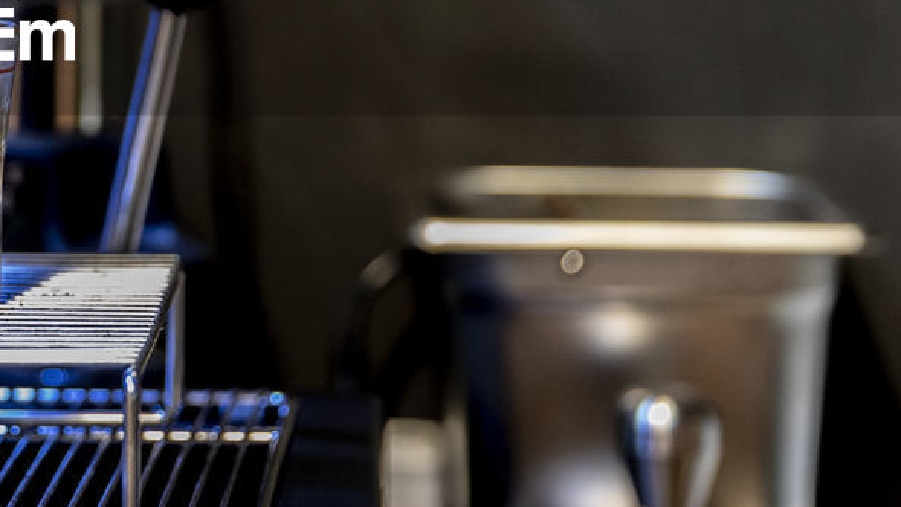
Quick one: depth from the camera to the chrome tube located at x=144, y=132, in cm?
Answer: 80.7cm
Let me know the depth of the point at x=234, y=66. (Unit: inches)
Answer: 38.5in
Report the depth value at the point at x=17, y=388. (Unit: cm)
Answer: 70.8cm
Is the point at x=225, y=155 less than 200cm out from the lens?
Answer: yes
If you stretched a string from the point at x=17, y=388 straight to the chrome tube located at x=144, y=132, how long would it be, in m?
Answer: 0.123m
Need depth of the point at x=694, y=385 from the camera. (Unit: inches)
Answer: 33.2in
